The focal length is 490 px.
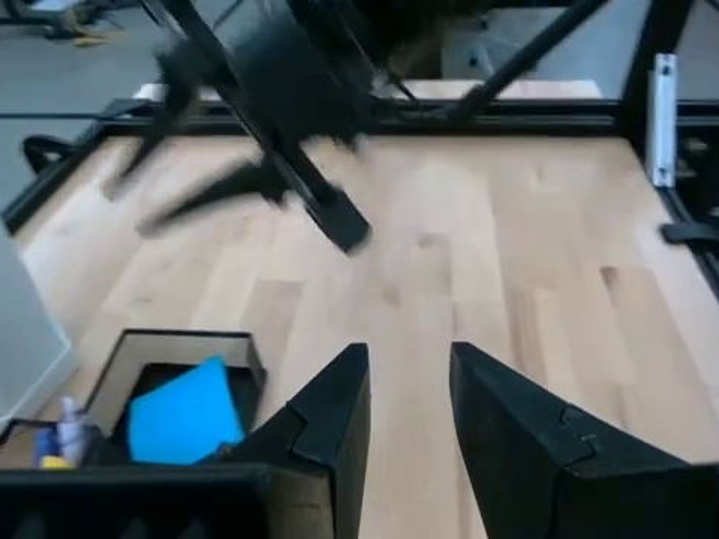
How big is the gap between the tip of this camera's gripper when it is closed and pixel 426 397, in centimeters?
27.8

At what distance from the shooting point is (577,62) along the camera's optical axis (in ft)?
8.62

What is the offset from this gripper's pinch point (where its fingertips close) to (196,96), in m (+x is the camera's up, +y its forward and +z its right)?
(0.103, 0.124, -0.088)

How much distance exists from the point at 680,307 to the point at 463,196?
0.798 ft

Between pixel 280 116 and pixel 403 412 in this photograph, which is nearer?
pixel 280 116

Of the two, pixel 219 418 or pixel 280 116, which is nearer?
pixel 280 116

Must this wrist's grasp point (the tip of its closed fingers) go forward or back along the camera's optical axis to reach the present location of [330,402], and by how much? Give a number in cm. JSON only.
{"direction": "back", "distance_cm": 3.4}

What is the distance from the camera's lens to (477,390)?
3.29 inches

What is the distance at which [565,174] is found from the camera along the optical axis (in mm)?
582

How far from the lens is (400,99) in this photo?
27.74 inches

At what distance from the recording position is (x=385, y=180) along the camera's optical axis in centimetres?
59.2

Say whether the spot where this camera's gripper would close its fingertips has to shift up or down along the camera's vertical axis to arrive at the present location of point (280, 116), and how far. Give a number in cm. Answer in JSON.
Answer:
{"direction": "up", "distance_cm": 8.5}

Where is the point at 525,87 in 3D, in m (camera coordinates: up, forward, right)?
(0.276, 0.734, 0.251)

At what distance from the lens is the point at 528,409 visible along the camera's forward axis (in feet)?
0.24

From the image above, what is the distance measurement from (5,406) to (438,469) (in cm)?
31.7

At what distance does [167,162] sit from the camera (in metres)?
0.65

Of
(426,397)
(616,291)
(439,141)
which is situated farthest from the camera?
(439,141)

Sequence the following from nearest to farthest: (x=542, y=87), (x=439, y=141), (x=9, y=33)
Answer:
1. (x=439, y=141)
2. (x=542, y=87)
3. (x=9, y=33)

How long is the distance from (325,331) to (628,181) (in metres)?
0.40

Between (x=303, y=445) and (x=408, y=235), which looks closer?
(x=303, y=445)

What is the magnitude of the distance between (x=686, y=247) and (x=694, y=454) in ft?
0.76

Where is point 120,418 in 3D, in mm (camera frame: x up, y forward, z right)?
(-113, 364, -181)

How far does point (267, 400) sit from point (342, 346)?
3.01 inches

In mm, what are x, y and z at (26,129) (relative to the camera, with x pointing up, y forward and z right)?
(782, 2691, -1861)

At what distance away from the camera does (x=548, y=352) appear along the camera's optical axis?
0.40 meters

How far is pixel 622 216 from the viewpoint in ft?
1.70

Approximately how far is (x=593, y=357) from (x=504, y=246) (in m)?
0.15
